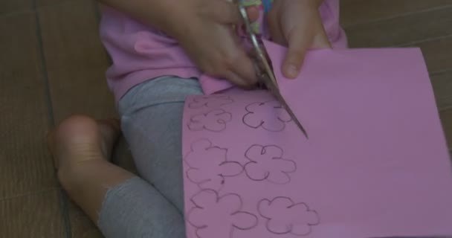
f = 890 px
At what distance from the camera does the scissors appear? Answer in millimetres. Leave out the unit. 873
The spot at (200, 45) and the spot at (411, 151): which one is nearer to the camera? spot at (411, 151)
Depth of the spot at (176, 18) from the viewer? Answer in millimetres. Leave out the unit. 948
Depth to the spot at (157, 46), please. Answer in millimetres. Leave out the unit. 984
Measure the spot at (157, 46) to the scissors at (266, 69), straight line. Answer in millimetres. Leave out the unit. 163
